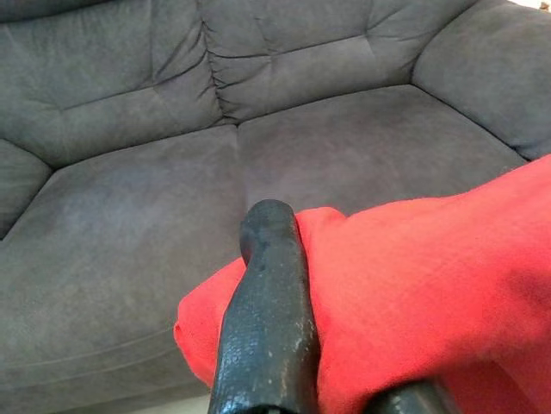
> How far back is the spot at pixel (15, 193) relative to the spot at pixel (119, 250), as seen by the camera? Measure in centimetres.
18 cm
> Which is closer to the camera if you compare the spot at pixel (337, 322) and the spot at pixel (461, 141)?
The spot at pixel (337, 322)
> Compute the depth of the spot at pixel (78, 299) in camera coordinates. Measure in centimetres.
53 cm
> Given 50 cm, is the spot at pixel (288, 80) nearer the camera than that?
No
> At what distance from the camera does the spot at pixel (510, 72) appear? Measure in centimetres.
63 cm
